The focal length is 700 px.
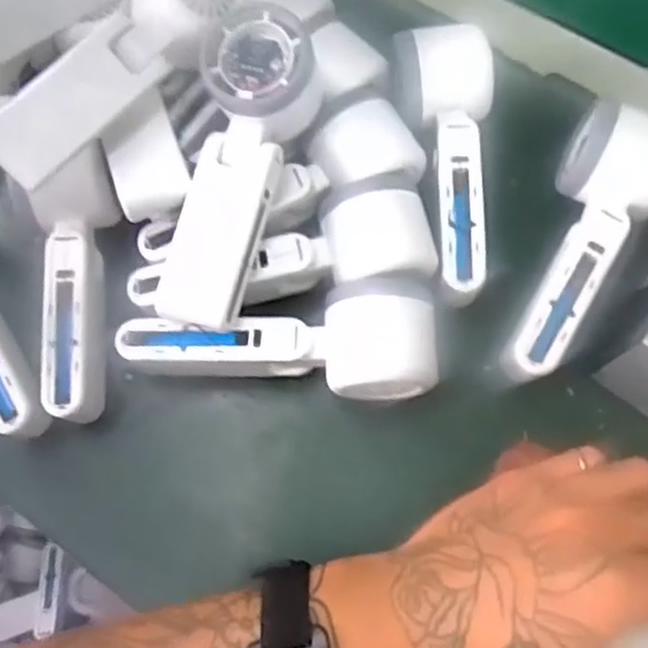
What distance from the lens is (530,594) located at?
0.894 ft

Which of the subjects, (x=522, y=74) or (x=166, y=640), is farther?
(x=522, y=74)

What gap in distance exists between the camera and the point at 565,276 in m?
0.371

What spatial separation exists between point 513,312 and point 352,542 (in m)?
0.159

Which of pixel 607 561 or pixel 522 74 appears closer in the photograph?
pixel 607 561

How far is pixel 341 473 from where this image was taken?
401mm

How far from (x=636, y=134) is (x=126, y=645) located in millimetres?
350

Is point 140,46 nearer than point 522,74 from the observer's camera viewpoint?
Yes

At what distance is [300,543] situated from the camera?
1.299 feet

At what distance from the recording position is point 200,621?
30.1cm

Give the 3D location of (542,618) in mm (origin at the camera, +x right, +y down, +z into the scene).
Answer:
(81, 110, 268)

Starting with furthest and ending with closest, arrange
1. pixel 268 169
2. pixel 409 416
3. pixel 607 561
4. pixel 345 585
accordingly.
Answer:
pixel 409 416 > pixel 268 169 > pixel 345 585 > pixel 607 561

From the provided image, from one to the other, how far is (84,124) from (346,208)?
0.142 meters

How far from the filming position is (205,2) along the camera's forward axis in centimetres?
36.5

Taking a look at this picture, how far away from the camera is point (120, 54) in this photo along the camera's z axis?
0.357 metres

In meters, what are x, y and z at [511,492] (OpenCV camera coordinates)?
(0.082, 0.073, 0.312)

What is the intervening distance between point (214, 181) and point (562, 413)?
0.751ft

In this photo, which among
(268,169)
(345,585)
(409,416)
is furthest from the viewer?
(409,416)

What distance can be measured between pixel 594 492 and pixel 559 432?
0.101m

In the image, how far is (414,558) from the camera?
1.009 ft

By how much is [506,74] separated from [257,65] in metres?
0.176

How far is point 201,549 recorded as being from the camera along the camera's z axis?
0.377 metres

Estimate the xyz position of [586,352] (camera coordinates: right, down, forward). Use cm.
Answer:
(14.4, 1.5, 38.9)
